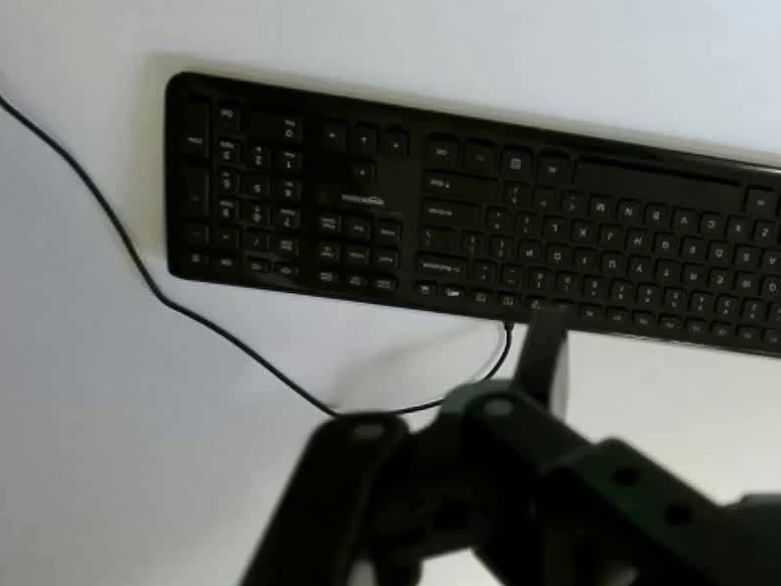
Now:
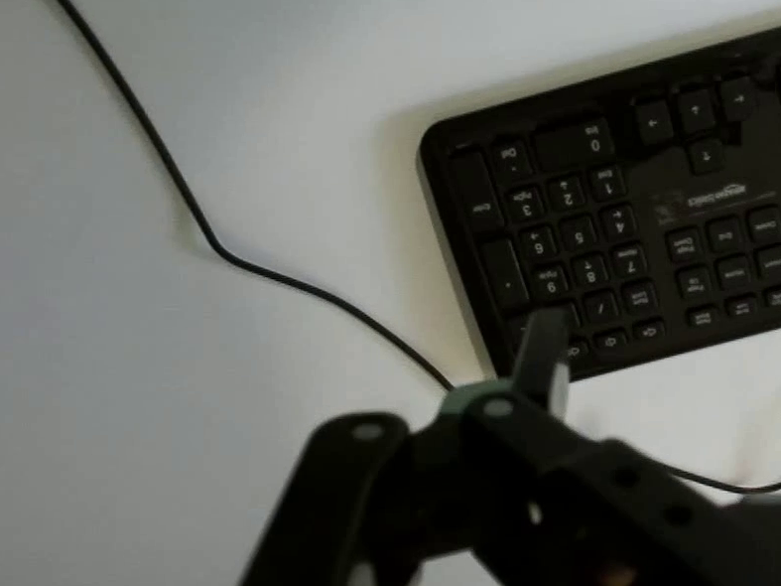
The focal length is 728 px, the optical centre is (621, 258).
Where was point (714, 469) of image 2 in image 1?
[317, 391]
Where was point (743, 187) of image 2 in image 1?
[382, 201]
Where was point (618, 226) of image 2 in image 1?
[287, 192]
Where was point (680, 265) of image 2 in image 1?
[322, 235]
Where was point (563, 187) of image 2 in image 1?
[257, 150]
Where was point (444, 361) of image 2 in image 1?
[136, 234]
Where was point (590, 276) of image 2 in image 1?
[256, 217]
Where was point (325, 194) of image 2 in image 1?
[88, 83]
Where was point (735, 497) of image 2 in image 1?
[324, 416]
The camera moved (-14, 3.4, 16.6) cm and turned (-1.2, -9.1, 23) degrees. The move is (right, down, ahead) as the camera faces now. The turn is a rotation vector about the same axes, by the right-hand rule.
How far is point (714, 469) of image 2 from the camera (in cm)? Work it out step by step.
Same point in image 1: (317, 391)
Lens distortion: small
Without the rotation = (317, 391) rotated by (1.2, 9.1, -23) degrees = (512, 451)
Disparity in x = 512 - 714 = -202 px
Pixels from centre = 512 - 621 = -109 px
Depth = (focal length * move right - pixels from centre * move ahead) / disparity = (728 * (-14) - (-109) * 16.6) / (-202) = (-10192 - (-1809.4)) / (-202) = -8382.6 / (-202) = 41.5 cm
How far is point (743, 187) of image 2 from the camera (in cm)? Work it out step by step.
Same point in image 1: (382, 201)
Lens distortion: small
Without the rotation = (382, 201) rotated by (1.2, 9.1, -23) degrees = (496, 260)
Disparity in x = 496 - 743 = -247 px
Pixels from centre = 496 - 621 = -125 px
Depth = (focal length * move right - pixels from centre * move ahead) / disparity = (728 * (-14) - (-125) * 16.6) / (-247) = (-10192 - (-2075)) / (-247) = -8117 / (-247) = 32.9 cm
